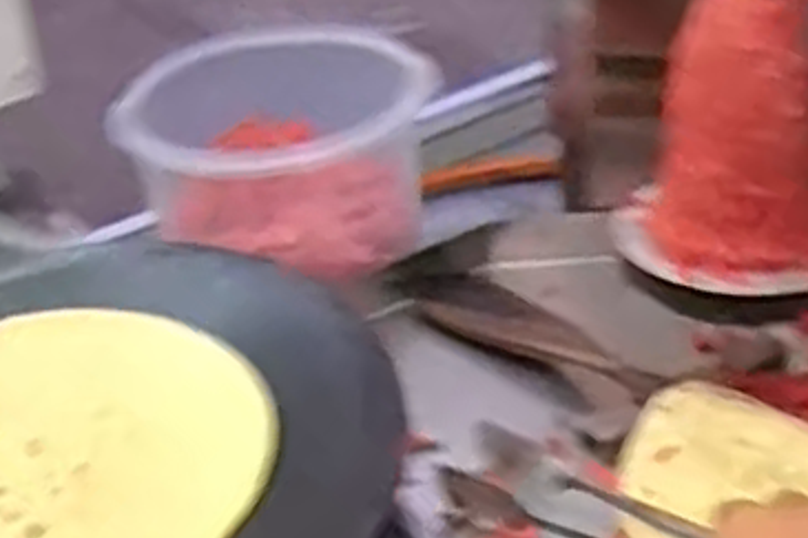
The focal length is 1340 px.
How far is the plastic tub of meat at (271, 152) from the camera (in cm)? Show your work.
Edges: (106, 135), (418, 135)
True size ≈ 22.2 cm
Size in the image = 418 - 106 = 312 px
Depth = focal length · true size / size in the image = 1340 · 22.2 / 312 = 95.3 cm
